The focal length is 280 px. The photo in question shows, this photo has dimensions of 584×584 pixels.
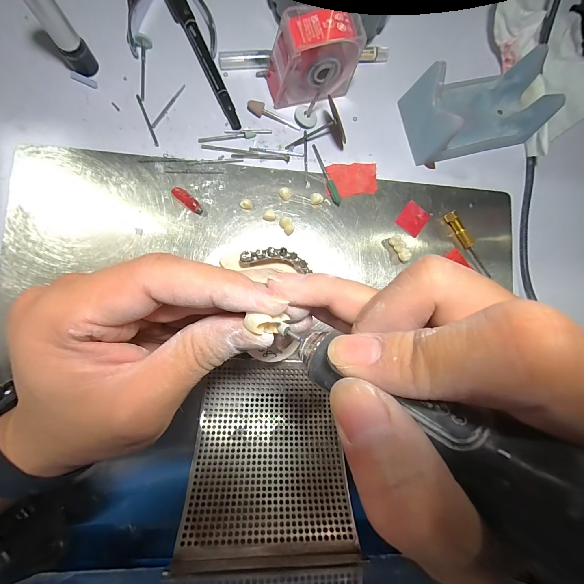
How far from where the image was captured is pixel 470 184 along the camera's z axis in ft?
0.80

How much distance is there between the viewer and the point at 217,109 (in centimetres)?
22.5

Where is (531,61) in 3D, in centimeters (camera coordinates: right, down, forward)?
(18.9, -18.2, 22.0)

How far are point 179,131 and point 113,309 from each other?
187 mm

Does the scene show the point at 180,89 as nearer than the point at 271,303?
No

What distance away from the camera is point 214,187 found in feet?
0.72

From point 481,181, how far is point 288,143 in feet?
0.56

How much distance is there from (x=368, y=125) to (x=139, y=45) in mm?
191

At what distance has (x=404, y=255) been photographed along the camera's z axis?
0.734 feet

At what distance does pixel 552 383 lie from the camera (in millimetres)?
67

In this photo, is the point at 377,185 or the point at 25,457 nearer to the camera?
the point at 25,457

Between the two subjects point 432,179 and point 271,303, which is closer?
point 271,303

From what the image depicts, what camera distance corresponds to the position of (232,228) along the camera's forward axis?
0.22m

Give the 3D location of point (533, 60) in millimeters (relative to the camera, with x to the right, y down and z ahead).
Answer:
(189, -181, 218)

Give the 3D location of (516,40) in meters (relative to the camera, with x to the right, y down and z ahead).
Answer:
(0.186, -0.208, 0.230)

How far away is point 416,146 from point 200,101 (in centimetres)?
18.2

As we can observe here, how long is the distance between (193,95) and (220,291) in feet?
0.69

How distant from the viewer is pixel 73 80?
0.21 m

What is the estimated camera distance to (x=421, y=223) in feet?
0.77

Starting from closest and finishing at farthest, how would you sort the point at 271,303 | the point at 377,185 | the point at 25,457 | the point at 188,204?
the point at 271,303
the point at 25,457
the point at 188,204
the point at 377,185

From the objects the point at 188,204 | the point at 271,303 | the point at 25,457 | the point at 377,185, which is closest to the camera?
the point at 271,303

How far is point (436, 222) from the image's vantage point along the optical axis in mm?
237

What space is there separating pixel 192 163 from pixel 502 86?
0.875 ft
